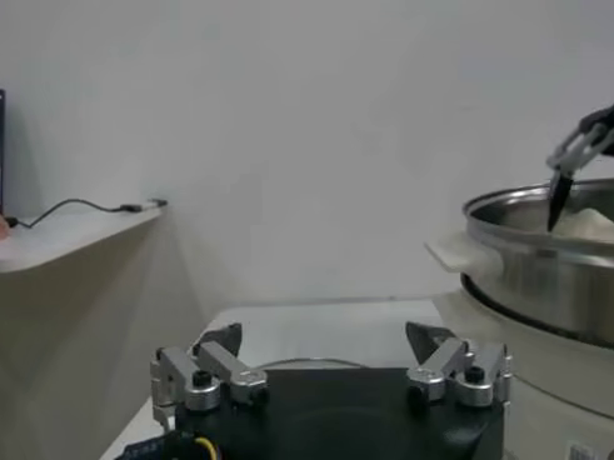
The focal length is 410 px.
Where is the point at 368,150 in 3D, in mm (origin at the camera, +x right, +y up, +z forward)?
(103, 133, 694)

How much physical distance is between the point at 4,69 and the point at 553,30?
0.932 m

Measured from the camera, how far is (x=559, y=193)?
425 millimetres

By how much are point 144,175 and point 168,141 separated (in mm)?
79

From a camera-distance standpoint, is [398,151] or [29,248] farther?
[398,151]

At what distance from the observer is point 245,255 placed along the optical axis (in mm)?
761

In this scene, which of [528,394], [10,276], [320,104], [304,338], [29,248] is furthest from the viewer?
[10,276]

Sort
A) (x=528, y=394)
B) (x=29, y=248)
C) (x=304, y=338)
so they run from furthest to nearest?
(x=304, y=338)
(x=29, y=248)
(x=528, y=394)

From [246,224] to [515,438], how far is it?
530 mm

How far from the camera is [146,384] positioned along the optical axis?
847mm

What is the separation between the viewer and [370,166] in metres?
0.699

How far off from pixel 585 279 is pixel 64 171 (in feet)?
2.711

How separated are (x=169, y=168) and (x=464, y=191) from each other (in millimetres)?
518

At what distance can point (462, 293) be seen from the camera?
39.9 cm

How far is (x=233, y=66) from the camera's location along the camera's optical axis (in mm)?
690

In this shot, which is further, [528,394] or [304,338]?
[304,338]

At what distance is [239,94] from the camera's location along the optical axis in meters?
0.699

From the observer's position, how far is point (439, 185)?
0.692 meters

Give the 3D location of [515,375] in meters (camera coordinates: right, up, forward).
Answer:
(0.173, -0.121, 0.338)

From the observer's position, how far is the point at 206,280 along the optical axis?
78.1 centimetres

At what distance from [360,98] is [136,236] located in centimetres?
48.3

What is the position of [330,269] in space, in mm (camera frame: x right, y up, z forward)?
(43, -71, 748)

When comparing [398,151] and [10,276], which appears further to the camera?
[10,276]
